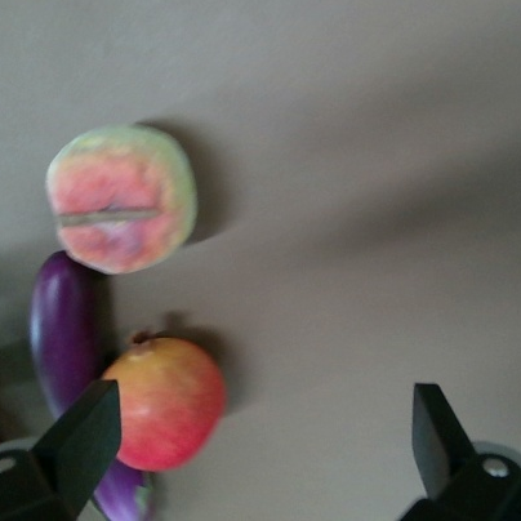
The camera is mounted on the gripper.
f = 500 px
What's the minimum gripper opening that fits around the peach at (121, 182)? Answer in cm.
7.2 centimeters
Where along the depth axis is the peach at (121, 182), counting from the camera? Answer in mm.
246 millimeters
